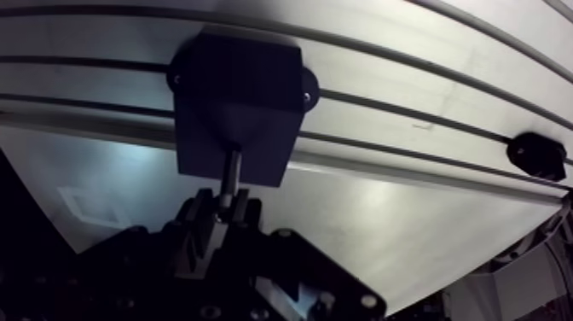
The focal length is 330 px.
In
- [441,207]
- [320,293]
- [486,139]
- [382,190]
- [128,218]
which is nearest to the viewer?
[320,293]

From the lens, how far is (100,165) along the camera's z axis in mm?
314

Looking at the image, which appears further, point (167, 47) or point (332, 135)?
point (332, 135)

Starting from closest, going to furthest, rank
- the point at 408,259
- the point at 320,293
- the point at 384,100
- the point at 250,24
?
the point at 320,293, the point at 250,24, the point at 384,100, the point at 408,259

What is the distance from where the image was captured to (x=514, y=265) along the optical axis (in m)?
2.051

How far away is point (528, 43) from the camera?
0.637 feet

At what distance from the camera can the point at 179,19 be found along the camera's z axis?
202 millimetres

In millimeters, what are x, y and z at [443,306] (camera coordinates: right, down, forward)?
(1080, 918, 1868)

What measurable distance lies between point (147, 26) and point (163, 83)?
2.12 inches

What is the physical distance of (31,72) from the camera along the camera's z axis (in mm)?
224

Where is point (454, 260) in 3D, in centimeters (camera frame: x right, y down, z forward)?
(30.9, 16.5, 51.7)

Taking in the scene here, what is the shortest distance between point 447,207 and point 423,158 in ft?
0.320

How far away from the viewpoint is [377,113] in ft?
0.885

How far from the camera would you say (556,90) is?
22.6cm

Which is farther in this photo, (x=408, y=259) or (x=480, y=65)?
(x=408, y=259)

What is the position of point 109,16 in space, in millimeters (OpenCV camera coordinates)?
(-126, -110, 193)

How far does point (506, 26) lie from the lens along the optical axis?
7.37 inches

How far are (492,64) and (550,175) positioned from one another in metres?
0.165

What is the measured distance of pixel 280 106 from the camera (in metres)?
0.181

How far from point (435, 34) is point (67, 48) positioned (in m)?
0.285

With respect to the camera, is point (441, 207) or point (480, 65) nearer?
point (480, 65)

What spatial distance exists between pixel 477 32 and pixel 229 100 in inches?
7.36
